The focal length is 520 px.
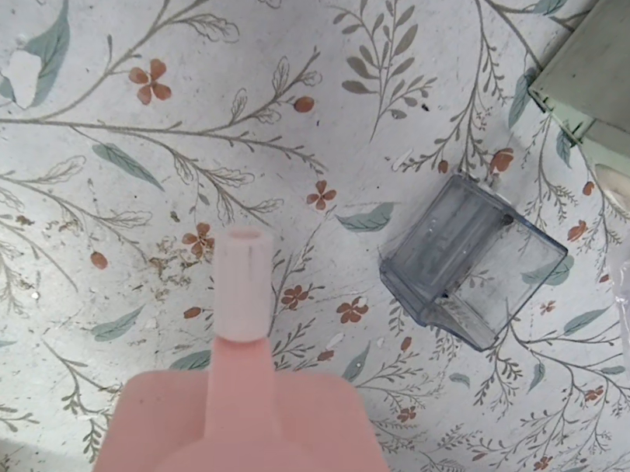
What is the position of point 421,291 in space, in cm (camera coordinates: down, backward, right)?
(2.7, -26.9, 5.2)

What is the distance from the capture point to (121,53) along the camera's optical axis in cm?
17.1

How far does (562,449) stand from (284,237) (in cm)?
32.3

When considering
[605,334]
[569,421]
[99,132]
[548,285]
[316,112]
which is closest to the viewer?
[99,132]

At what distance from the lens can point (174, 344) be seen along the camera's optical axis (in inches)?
9.15

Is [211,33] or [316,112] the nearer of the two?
[211,33]

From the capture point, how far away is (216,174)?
20.2cm

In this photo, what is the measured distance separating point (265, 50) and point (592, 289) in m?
0.241

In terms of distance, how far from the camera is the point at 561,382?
36.4cm

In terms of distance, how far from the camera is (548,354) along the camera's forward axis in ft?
1.122

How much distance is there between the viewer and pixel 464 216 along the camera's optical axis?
254mm

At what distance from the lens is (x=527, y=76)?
9.30 inches

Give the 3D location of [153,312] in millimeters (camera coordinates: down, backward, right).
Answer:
(32, -220, -72)

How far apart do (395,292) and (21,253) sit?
6.72 inches

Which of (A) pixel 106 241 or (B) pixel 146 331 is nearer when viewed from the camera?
(A) pixel 106 241

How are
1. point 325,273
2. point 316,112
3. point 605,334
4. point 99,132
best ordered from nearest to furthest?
point 99,132 → point 316,112 → point 325,273 → point 605,334

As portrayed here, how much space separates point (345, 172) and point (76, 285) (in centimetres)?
11.8

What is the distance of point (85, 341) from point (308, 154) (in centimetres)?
12.1

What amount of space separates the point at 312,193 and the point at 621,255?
186 mm

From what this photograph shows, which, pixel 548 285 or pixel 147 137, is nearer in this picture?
pixel 147 137

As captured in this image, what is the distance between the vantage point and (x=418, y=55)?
8.35 inches

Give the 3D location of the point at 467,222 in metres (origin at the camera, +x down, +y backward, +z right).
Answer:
(-0.004, -0.256, 0.069)

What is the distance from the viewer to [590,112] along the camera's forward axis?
20.9cm
